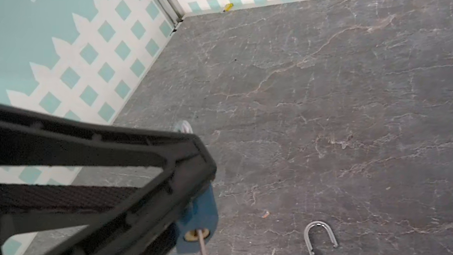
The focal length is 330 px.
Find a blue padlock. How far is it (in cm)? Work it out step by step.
Pixel: (200, 218)
Edge pixels: (176, 251), (215, 202)
Apparent size = √((215 − 176)² + (251 − 202)²) = 63 px
Actual size ≈ 2.0 cm
Depth = focal length × actual size / apparent size = 330 × 2.0 / 63 = 10.5 cm
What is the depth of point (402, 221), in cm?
28.4
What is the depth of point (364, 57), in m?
0.403
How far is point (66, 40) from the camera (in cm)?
63.2
